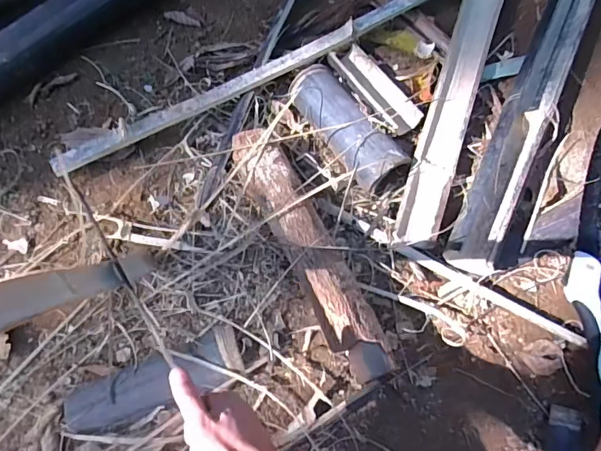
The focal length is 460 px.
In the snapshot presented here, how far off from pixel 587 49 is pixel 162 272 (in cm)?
82.1

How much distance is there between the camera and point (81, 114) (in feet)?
2.85

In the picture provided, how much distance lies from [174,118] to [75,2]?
11.85 inches

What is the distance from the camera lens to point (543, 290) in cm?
70.5

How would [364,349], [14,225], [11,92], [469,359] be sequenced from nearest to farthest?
[364,349] < [469,359] < [14,225] < [11,92]

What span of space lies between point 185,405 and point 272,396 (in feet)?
0.75

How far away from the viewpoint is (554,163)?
768 mm

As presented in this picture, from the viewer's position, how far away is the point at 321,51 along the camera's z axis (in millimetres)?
847

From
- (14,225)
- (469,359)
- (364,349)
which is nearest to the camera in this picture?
(364,349)

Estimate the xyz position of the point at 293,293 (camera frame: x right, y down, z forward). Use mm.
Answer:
(-11, 104, 711)

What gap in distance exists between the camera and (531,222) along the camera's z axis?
0.73 metres

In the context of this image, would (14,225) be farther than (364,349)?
Yes

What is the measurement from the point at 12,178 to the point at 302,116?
517 millimetres

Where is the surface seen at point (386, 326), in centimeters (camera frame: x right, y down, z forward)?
(12.9, 15.2, 69.4)

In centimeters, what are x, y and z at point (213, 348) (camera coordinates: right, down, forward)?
(-12.4, 17.5, 65.6)

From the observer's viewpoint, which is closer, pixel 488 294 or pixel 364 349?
pixel 364 349

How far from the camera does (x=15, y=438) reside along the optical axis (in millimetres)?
644

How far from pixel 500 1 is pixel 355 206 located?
19.42 inches

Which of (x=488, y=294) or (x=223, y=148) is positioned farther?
(x=223, y=148)

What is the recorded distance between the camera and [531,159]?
73.2 centimetres

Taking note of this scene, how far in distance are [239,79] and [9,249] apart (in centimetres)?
47.7

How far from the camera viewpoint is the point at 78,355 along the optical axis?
68.4 centimetres

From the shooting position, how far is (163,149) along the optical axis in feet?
2.69
